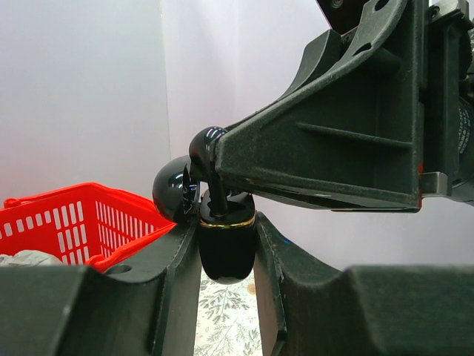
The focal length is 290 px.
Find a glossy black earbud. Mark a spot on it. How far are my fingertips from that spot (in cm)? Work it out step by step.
Where the fingertips would meet: pixel (228, 215), depth ≈ 14.9 cm
Glossy black earbud: pixel (175, 190), depth ≈ 11.6 cm
Forward = object depth - fingertip depth = 11.6 - 14.9 = -3.3 cm
Right of the fingertips ≈ -2.1 cm
Down from the fingertips ≈ -1.4 cm
Distance = √(forward² + right² + down²) = √((-3.3)² + (-2.1)² + (-1.4)²) = 4.2 cm
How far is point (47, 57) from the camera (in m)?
0.584
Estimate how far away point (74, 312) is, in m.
0.032
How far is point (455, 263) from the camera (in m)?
0.559
